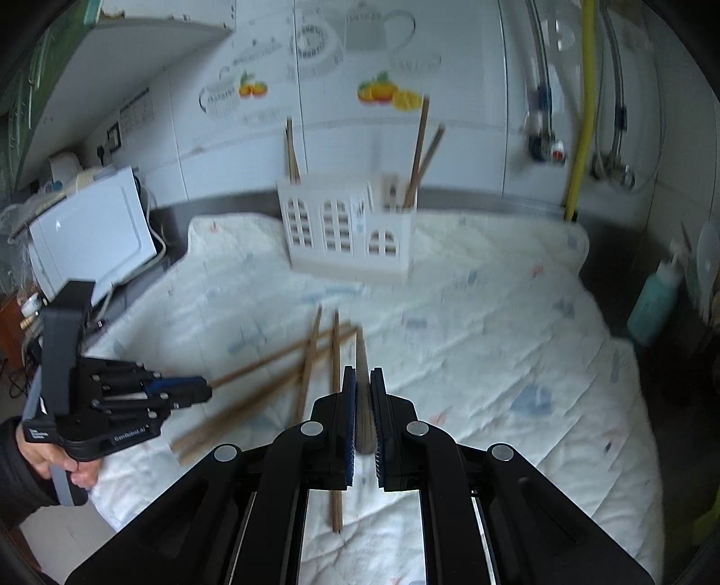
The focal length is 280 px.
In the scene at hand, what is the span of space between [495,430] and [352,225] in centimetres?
28.6

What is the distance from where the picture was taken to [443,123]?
1.106 ft

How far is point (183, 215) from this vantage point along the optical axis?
1.804 ft

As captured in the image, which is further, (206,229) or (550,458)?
(206,229)

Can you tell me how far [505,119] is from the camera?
0.303 metres

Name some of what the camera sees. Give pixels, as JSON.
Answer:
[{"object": "yellow pipe", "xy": [587, 117]}, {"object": "teal bottle", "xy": [652, 301]}]

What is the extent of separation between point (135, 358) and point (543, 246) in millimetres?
628

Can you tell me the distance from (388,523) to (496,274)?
14.46 inches

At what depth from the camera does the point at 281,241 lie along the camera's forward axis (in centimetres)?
49.1

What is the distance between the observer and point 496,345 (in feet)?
0.904

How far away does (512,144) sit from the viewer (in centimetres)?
32.3

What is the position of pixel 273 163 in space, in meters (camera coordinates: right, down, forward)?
(-0.157, -0.263, 0.444)

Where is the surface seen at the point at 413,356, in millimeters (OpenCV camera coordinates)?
(55, 51, 275)

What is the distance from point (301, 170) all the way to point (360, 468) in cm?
45.8

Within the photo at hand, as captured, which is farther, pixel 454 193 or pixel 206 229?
pixel 206 229

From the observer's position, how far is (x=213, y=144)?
43.9 cm

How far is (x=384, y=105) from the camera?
343mm

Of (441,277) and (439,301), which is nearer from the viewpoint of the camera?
(439,301)
